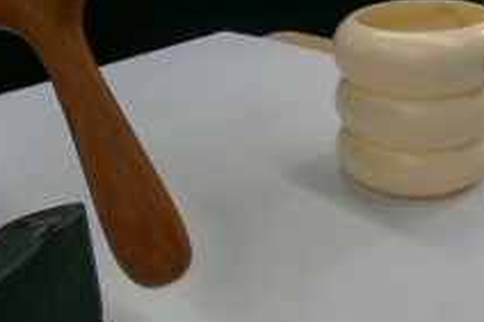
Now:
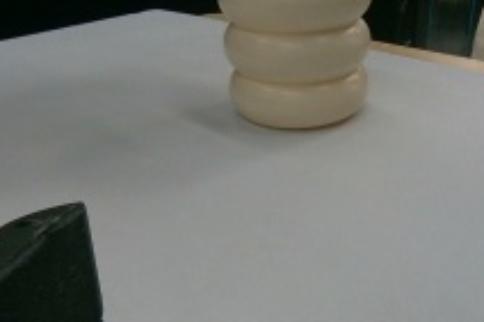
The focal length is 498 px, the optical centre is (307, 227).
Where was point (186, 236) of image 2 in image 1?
out of view
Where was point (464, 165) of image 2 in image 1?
out of view
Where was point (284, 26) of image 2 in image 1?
[411, 90]
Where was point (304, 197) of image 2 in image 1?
[445, 298]
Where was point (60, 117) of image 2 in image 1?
hidden
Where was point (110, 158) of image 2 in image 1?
[213, 235]
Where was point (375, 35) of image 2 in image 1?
hidden
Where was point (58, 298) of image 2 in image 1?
on the gripper
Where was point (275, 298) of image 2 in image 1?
out of view
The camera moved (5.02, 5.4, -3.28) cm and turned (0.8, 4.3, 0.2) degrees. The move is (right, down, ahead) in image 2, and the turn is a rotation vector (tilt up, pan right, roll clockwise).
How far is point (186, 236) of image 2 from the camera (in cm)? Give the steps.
In image 1: out of view, so can't triangulate
Depth ≈ 24.9 cm
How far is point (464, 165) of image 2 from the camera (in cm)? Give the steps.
In image 1: out of view, so can't triangulate
Depth ≈ 30.0 cm
